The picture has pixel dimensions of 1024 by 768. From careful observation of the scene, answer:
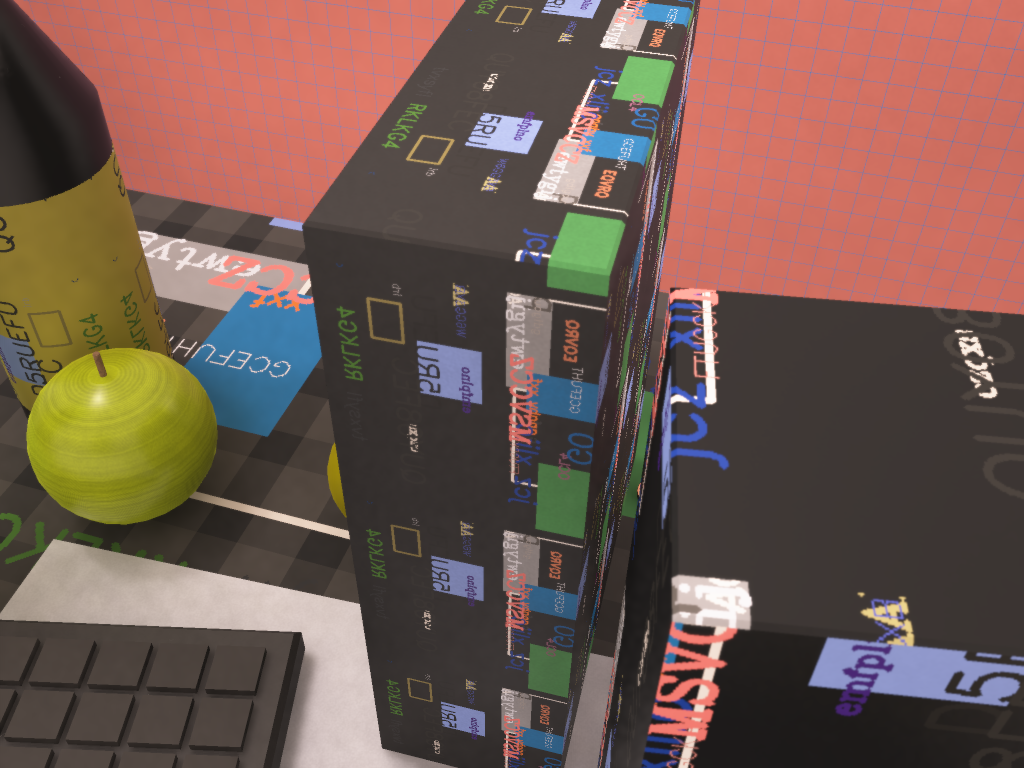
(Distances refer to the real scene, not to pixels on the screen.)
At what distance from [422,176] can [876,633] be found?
12.0 cm

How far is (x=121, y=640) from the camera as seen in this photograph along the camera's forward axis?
33.8 centimetres

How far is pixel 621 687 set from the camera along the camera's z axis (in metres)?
0.22

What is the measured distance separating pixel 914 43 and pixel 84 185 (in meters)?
0.45

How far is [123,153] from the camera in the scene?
0.79 metres

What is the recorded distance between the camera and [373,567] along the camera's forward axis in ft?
0.84

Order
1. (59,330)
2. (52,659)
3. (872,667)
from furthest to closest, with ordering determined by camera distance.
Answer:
(59,330) > (52,659) > (872,667)

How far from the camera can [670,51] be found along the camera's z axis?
0.794 ft

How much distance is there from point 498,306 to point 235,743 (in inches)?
7.52

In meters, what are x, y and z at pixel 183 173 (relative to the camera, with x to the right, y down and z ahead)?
(-0.257, -0.165, 0.788)

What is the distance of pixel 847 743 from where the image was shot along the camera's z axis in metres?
0.15

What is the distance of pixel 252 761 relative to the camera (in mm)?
307

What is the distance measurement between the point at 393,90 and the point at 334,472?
1.286 feet

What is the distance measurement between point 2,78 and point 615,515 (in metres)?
0.25

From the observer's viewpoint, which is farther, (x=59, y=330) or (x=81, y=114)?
(x=59, y=330)

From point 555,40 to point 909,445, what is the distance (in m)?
0.14

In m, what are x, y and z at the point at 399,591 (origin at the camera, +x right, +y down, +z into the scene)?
(-0.029, 0.054, 0.261)

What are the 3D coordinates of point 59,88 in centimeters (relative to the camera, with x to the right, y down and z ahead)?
(-15.3, -10.0, 34.1)

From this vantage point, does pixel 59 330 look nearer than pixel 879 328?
No

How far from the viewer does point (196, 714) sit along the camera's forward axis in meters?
0.32

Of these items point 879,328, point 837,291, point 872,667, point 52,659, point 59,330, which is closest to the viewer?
point 872,667

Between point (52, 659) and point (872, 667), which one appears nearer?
point (872, 667)

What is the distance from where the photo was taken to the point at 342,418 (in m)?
0.22
